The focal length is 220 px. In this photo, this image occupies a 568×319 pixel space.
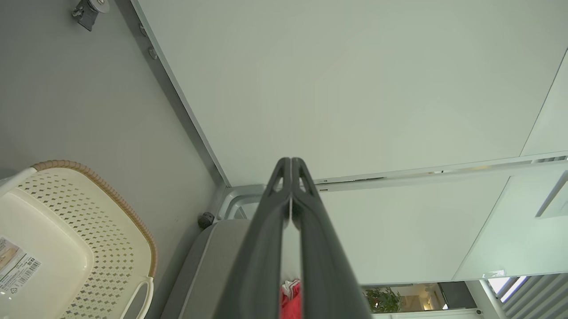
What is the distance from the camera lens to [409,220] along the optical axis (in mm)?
1021

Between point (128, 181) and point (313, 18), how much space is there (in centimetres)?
63.9

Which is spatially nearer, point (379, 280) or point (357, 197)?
point (357, 197)

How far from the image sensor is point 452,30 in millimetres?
537

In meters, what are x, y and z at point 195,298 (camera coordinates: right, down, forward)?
(-0.228, 0.378, 0.551)

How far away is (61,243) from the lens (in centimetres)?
38.6

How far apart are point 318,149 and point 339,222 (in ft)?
1.51

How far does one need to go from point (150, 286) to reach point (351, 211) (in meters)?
0.83

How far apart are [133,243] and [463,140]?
1.00 meters

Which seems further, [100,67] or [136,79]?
[136,79]

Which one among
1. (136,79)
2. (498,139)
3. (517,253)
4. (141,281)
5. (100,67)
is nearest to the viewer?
(141,281)

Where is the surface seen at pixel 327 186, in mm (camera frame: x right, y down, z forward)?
(184, 142, 929)

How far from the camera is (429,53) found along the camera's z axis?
0.58 metres

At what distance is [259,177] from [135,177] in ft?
1.50

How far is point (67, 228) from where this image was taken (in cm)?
39.4

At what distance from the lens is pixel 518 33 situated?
51.9 cm

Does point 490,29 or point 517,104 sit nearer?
point 490,29

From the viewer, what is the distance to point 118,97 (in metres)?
0.55

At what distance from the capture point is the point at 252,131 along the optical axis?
778 millimetres

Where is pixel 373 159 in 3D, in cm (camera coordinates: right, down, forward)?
(33.8, 2.2, 81.9)

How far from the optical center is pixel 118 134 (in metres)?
0.55

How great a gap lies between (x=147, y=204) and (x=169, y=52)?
1.455 ft

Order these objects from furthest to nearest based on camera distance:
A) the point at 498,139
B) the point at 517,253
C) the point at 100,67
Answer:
1. the point at 517,253
2. the point at 498,139
3. the point at 100,67
